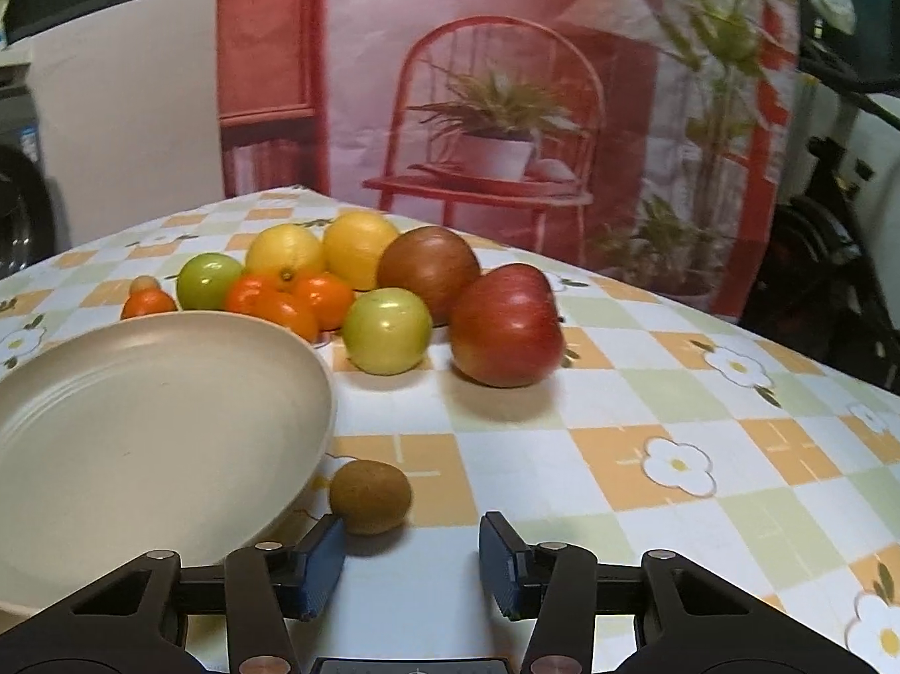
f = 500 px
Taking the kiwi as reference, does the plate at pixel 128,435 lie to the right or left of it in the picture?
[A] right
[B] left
[B] left
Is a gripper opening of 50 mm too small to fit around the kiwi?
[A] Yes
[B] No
[B] No
